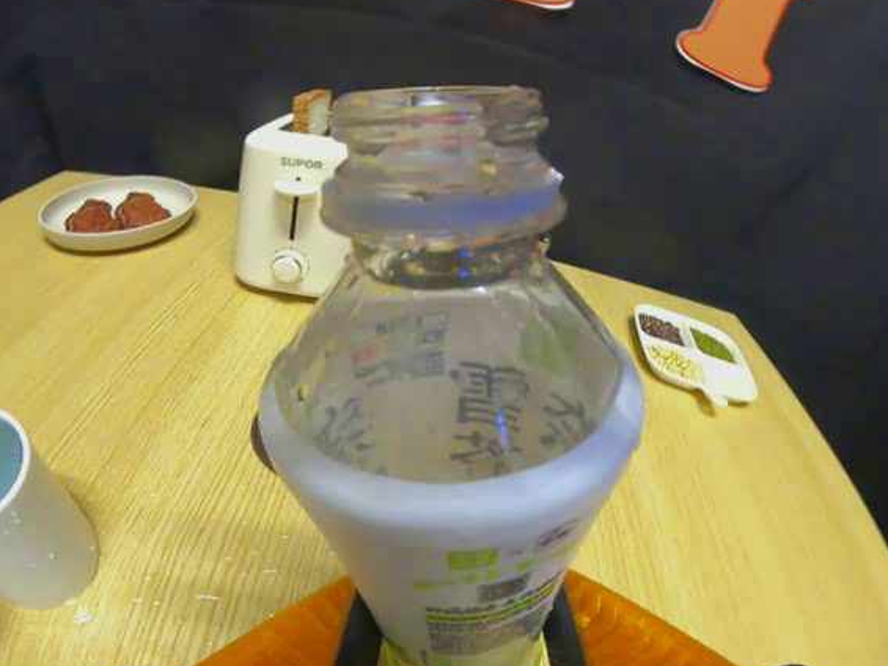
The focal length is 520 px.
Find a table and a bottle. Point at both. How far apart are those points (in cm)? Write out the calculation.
Table: pixel (170, 347), depth ≈ 36.1 cm
Bottle: pixel (451, 410), depth ≈ 6.7 cm
Difference across the image ≈ 23.3 cm
Depth difference = 36.1 − 6.7 = 29.4 cm
Total distance = √(difference across the image² + depth difference²) = √(23.3² + 29.4²) = 37.5 cm
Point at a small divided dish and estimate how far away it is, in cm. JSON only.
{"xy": [700, 354], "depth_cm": 53.3}
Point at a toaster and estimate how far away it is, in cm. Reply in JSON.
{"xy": [288, 211], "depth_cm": 38.1}
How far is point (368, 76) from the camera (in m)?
0.567
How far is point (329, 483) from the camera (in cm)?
6.8
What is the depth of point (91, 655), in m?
0.158
